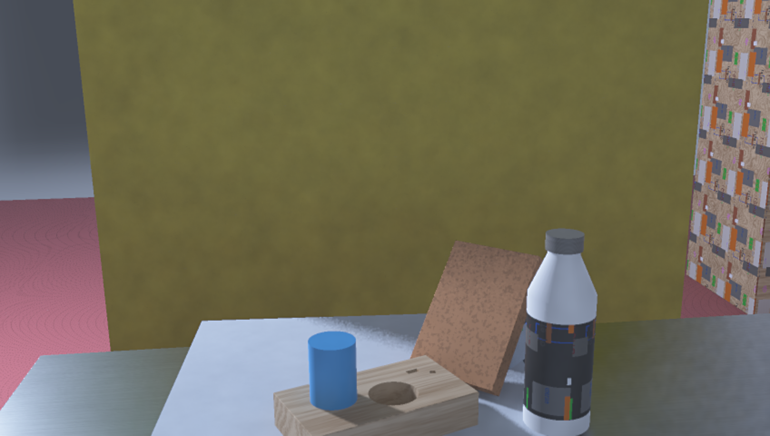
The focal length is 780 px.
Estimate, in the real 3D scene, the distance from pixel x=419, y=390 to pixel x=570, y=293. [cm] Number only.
15.0
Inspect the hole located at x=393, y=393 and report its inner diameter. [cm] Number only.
4.2
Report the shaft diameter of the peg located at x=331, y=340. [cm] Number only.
3.9
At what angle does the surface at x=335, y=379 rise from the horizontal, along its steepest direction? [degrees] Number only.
90
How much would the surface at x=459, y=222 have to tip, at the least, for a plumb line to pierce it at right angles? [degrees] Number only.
90
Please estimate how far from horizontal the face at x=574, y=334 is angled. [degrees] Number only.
90
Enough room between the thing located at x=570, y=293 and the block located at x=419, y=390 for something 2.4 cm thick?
yes
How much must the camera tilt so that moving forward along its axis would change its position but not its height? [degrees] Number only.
14
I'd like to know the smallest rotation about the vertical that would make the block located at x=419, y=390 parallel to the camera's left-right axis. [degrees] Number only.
29
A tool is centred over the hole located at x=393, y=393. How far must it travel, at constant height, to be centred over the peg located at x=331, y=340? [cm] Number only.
5.0
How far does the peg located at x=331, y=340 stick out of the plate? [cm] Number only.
5.2
